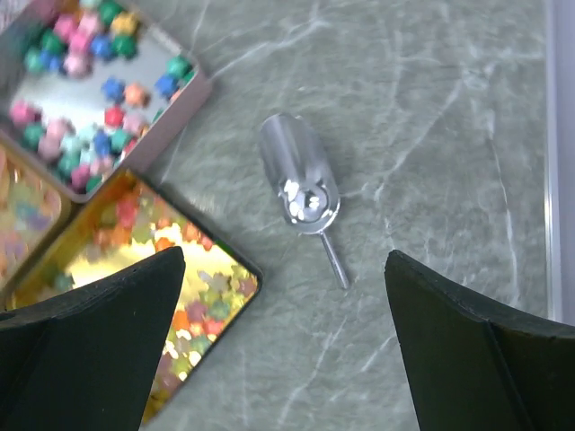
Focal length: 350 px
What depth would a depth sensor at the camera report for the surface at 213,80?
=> 37.8 centimeters.
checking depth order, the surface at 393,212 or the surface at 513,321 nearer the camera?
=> The surface at 513,321.
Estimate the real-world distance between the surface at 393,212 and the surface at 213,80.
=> 23.8 centimeters.
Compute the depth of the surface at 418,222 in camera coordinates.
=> 37.0 centimeters.
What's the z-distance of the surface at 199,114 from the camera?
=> 37.5 centimeters.
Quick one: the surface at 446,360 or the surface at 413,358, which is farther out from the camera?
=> The surface at 413,358.
